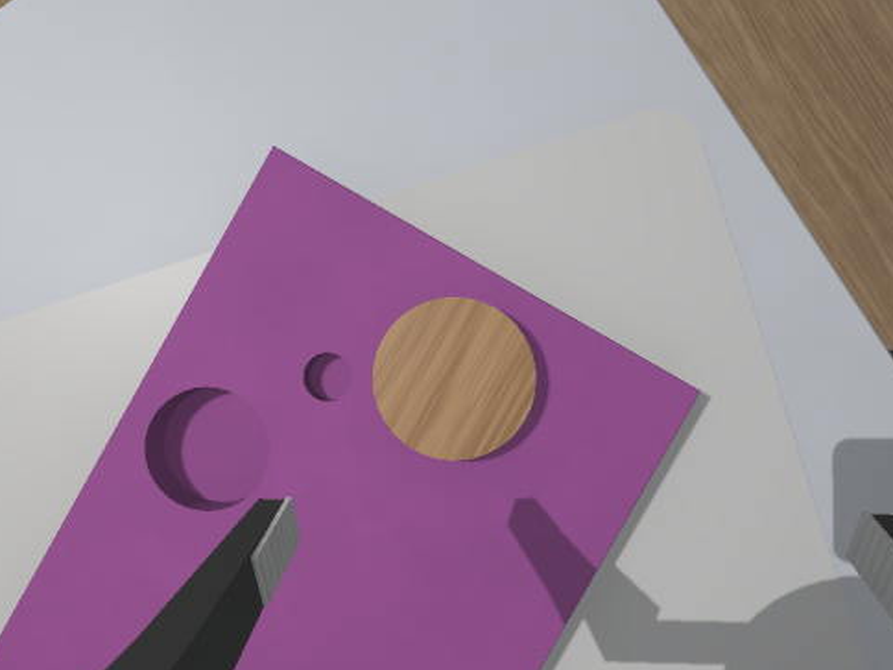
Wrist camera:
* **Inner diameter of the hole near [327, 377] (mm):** 17
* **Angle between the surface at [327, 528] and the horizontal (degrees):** 0
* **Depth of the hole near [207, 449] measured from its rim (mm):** 11
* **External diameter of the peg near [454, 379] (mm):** 53
